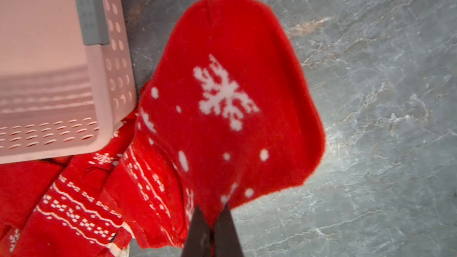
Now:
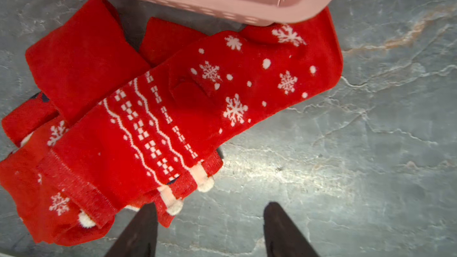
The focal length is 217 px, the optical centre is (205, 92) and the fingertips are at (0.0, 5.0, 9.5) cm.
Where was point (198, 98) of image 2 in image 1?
[105, 177]
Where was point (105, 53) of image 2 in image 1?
[26, 173]
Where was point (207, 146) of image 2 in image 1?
[128, 205]
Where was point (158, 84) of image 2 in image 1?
[72, 180]
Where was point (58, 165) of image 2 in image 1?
out of view
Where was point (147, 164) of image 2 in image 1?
[87, 236]
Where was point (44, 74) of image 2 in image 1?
out of view
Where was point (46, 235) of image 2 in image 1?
out of view
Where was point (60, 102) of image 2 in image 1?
[8, 218]
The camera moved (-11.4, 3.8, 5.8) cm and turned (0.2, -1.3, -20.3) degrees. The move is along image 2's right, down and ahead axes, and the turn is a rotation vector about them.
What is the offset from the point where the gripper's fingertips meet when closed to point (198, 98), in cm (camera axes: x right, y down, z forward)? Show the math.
In image 1: (105, 177)
Lens distortion: small
Without the rotation = (105, 177) rotated by (-0.2, 1.3, 20.3) degrees = (88, 138)
Parallax in x = 88 - 198 = -110 px
Pixels from centre = 88 - 205 = -117 px
Depth = (focal length · move right - pixels from centre · move ahead) / parallax = (217 · (-11.4) - (-117) · 5.8) / (-110) = (-2473.8 - (-678.6)) / (-110) = -1795.2 / (-110) = 16.3 cm
Right of the camera = (x - centre x) · depth / focal length = (198 - 205) · 16.3 / 217 = -0.5 cm
Down from the camera = (y - centre y) · depth / focal length = (98 - 92) · 16.3 / 217 = 0.5 cm
Offset = (right, down, depth) - fingertips = (-0.5, 0.5, 16.3) - (0.0, 5.0, 9.5) = (-0.5, -4.5, 6.8) cm
If I closed now, would that point be between the fingertips? no
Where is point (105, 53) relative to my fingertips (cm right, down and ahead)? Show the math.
In image 1: (26, 173)
Lens distortion: small
Without the rotation = (26, 173) rotated by (-0.2, 1.3, 20.3) degrees = (17, 107)
Parallax in x = 17 - 105 = -88 px
Pixels from centre = 17 - 205 = -188 px
Depth = (focal length · move right - pixels from centre · move ahead) / parallax = (217 · (-11.4) - (-188) · 5.8) / (-88) = (-2473.8 - (-1090.4)) / (-88) = -1383.4 / (-88) = 15.7 cm
Right of the camera = (x - centre x) · depth / focal length = (105 - 205) · 15.7 / 217 = -7.2 cm
Down from the camera = (y - centre y) · depth / focal length = (53 - 92) · 15.7 / 217 = -2.8 cm
Offset = (right, down, depth) - fingertips = (-7.2, -2.8, 15.7) - (0.0, 5.0, 9.5) = (-7.2, -7.8, 6.2) cm
If I closed now, would that point be between the fingertips? no
